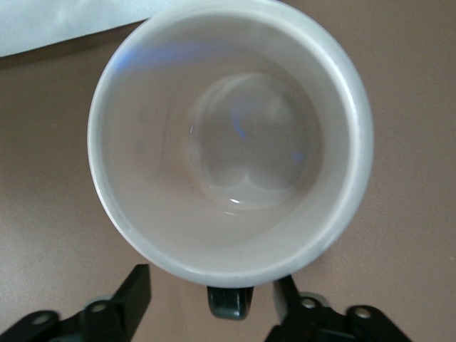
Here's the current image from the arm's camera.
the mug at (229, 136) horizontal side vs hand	Right.
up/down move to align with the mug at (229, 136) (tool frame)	Up 0.081 m.
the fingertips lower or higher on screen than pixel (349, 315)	Higher.
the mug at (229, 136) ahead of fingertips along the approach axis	0.021 m.
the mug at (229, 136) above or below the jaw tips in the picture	Above.
